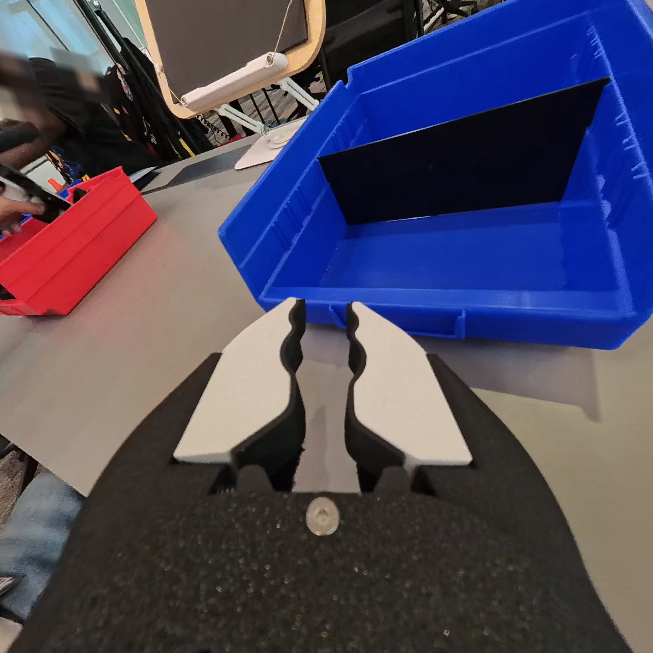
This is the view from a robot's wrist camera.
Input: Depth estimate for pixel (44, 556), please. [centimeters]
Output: About 29.5 centimeters.
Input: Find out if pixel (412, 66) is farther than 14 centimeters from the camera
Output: Yep.
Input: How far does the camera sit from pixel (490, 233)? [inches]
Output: About 8.7 inches.
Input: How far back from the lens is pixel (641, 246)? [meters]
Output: About 0.110 meters.
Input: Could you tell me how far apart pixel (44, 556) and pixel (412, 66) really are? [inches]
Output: About 25.6 inches.
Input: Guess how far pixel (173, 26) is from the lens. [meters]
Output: About 0.434 meters.
